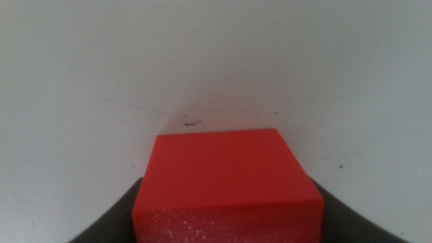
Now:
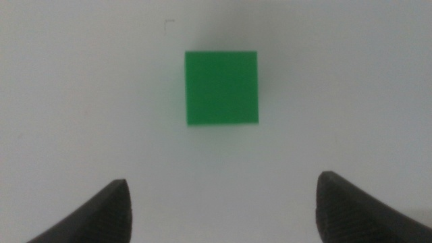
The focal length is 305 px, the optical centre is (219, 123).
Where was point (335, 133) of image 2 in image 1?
out of view
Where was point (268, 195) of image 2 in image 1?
out of view
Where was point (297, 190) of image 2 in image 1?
out of view
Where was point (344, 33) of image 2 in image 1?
out of view
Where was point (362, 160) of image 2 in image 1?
out of view
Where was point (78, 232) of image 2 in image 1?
on the gripper
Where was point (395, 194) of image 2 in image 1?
out of view
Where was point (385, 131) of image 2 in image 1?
out of view
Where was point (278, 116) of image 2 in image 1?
out of view
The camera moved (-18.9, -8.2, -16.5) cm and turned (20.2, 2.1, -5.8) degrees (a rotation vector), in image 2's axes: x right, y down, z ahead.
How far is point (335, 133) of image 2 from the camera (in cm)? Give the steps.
Match in image 1: out of view, so can't triangulate
Depth by eye ≈ 26.7 cm
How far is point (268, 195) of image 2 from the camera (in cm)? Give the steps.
Match in image 1: out of view, so can't triangulate
Depth by eye ≈ 26.2 cm
